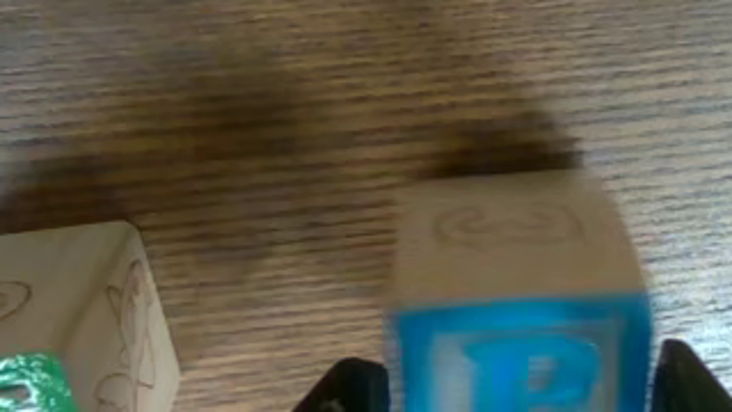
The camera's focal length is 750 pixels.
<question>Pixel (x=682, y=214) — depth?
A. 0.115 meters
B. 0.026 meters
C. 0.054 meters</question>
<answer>A. 0.115 meters</answer>
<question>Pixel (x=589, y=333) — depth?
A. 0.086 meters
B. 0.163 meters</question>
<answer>A. 0.086 meters</answer>
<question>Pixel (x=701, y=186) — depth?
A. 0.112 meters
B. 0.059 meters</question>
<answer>A. 0.112 meters</answer>
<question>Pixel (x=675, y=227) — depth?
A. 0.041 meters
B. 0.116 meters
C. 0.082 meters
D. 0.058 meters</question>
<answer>B. 0.116 meters</answer>
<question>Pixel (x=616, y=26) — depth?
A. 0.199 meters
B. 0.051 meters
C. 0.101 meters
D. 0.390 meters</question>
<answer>C. 0.101 meters</answer>
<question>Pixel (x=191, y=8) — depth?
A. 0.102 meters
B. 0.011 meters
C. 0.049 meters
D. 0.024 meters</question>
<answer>A. 0.102 meters</answer>
